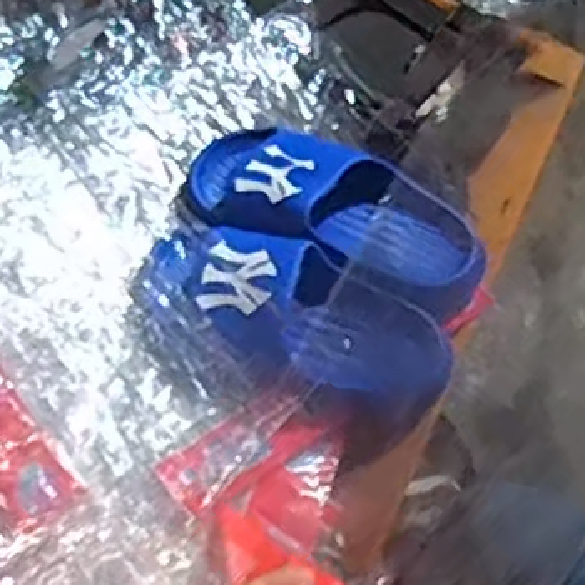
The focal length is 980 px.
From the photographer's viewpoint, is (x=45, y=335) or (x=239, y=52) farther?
(x=239, y=52)

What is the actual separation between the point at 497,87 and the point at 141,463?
409 mm

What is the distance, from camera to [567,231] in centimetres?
157.7

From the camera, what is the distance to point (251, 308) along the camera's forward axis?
66.0cm

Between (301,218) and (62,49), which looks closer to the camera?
(301,218)

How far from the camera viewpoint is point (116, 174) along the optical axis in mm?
746

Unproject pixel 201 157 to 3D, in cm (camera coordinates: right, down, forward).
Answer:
(-7.1, -10.5, 76.1)

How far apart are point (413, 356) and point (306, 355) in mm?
78

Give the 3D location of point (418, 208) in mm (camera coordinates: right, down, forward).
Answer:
(93, -62, 717)

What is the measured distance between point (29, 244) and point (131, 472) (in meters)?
0.18

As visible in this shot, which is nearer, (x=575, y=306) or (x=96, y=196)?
(x=96, y=196)

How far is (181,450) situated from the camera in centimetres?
65.9

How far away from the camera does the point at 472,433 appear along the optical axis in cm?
148.2

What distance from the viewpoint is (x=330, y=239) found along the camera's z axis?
0.70m

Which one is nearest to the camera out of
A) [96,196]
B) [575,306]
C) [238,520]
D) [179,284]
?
[238,520]

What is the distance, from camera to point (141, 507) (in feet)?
2.11

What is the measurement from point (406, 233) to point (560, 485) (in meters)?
0.89

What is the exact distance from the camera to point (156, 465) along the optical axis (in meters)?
0.65

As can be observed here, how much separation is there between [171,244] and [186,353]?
7.7 centimetres

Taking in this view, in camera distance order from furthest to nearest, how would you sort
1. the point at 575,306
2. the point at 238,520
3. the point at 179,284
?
the point at 575,306, the point at 179,284, the point at 238,520

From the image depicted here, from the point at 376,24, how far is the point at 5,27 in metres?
0.30

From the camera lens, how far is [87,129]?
2.471 ft

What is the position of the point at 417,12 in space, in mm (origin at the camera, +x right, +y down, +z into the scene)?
(105, -237, 811)
